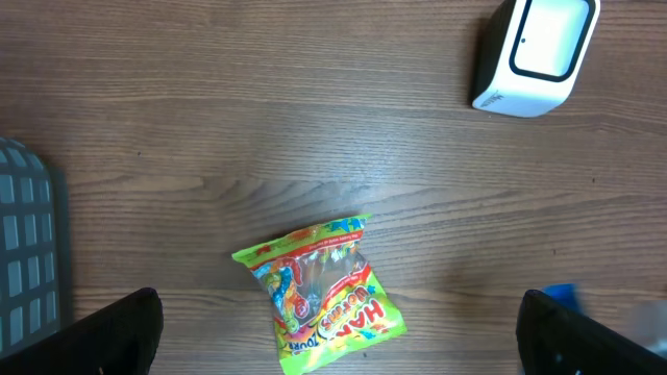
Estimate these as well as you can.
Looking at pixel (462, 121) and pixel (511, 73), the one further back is pixel (462, 121).
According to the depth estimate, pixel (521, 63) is 0.346m from the camera.
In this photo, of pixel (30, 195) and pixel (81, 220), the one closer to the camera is pixel (30, 195).
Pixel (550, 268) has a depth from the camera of 0.416m.
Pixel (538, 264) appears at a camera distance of 0.414m.
